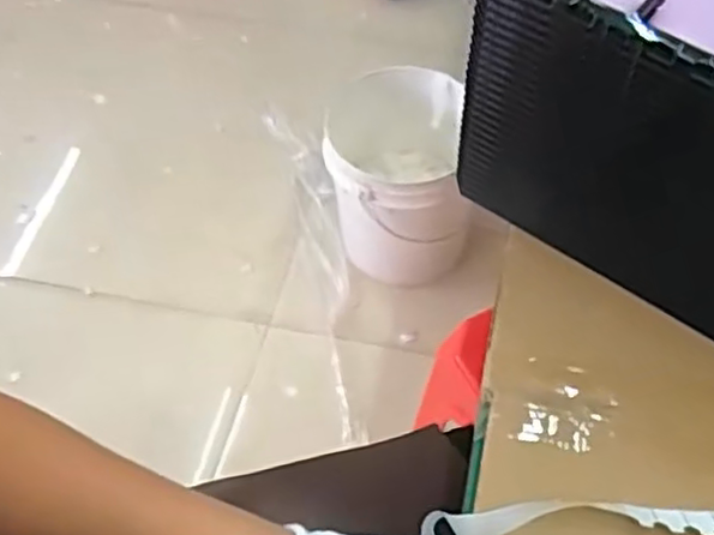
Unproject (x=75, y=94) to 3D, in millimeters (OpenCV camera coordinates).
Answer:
(-561, -347, 1738)

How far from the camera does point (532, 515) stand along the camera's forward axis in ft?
1.68

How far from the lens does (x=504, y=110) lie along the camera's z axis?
2.003 feet

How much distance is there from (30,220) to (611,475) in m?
1.33

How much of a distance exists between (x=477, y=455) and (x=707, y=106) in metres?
0.27

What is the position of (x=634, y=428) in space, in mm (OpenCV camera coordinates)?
(202, 117, 562)

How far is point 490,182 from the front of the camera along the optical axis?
0.66 meters

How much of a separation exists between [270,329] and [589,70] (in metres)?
1.04

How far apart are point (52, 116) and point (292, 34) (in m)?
0.55

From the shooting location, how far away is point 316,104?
1.76 meters

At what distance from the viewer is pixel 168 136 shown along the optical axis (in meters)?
1.73

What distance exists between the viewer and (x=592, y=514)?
1.673 feet

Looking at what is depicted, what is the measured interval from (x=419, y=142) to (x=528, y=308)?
0.93 m

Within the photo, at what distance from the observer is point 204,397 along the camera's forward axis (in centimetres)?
145.5

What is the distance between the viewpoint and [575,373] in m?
0.58

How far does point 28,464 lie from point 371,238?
1028 mm

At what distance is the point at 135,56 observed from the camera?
1824mm

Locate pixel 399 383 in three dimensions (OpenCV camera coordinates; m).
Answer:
(0.082, 0.209, 1.434)
